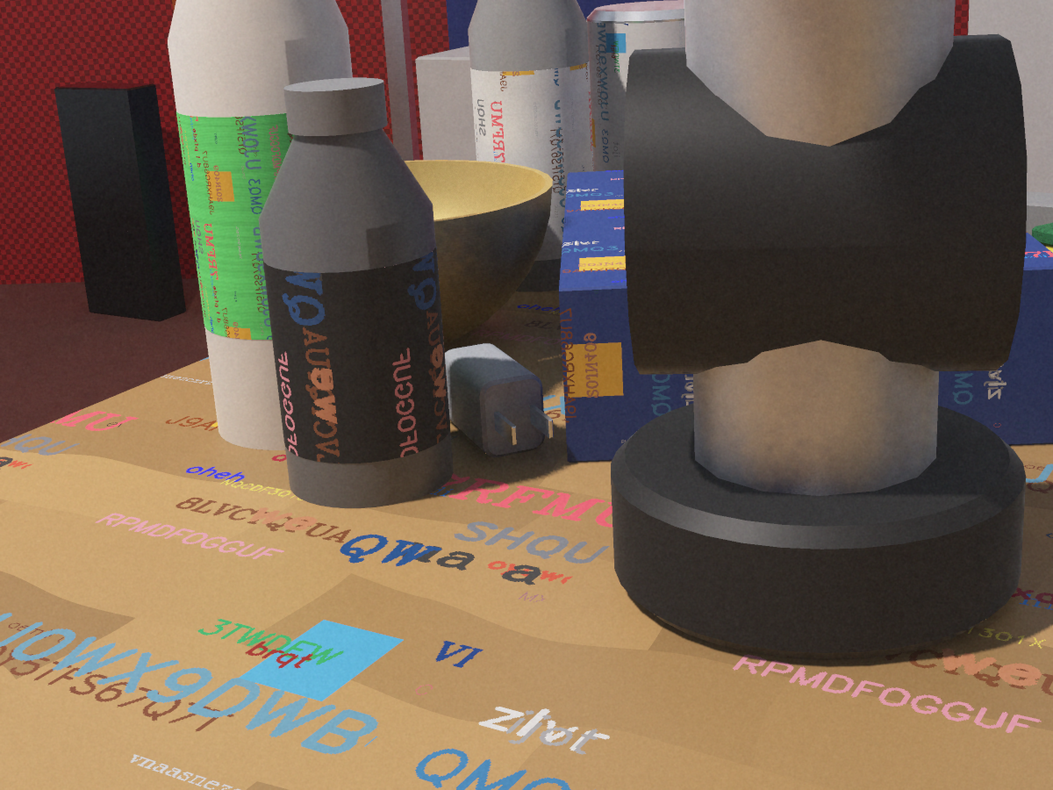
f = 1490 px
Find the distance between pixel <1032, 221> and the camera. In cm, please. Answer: 65.7 centimetres
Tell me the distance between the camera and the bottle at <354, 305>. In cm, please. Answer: 44.3 centimetres
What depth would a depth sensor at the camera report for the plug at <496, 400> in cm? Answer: 49.1 centimetres
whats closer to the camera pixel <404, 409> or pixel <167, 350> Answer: pixel <404, 409>
